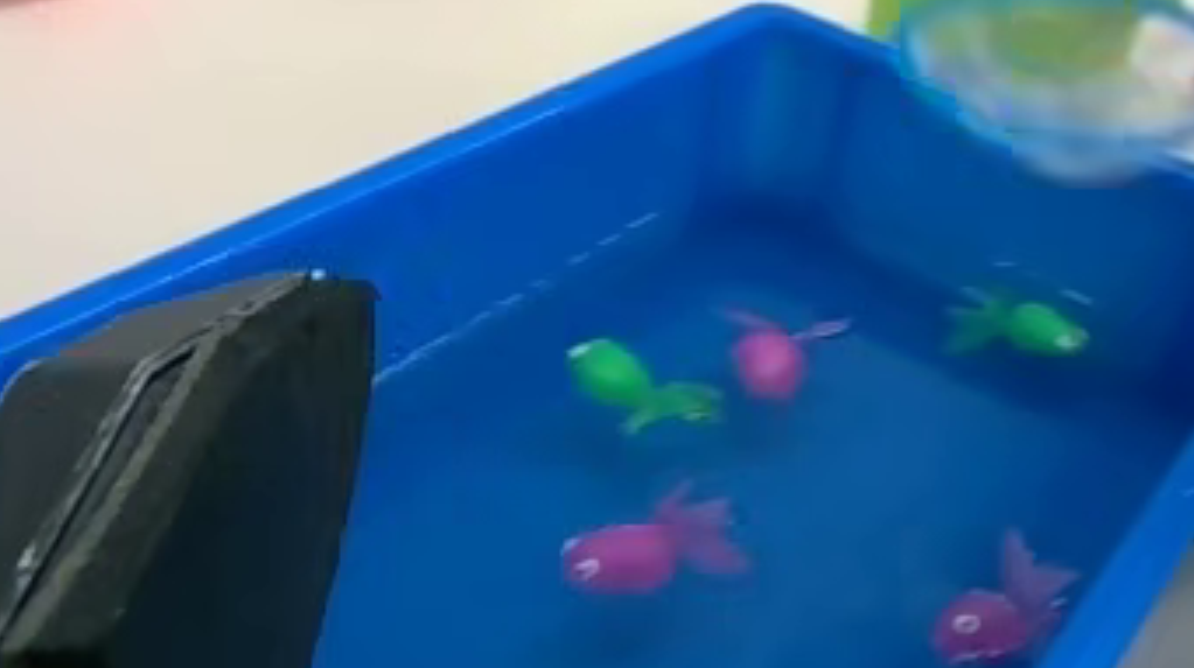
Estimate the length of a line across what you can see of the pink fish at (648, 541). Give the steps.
Physical size: about 3.7 cm
Edges: (560, 559), (729, 526)
Size in the image = sqrt((729 - 560)^2 + (559 - 526)^2) = 172 px
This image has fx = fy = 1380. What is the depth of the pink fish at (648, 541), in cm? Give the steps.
Depth = focal length * physical size / size in the image = 1380 * 3.7 / 172 = 29.7 cm
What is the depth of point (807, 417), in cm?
33.5
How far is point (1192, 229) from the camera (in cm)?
33.3
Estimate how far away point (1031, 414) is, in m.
0.344
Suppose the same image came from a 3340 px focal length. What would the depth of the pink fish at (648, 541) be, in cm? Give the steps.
Depth = focal length * physical size / size in the image = 3340 * 3.7 / 172 = 71.8 cm
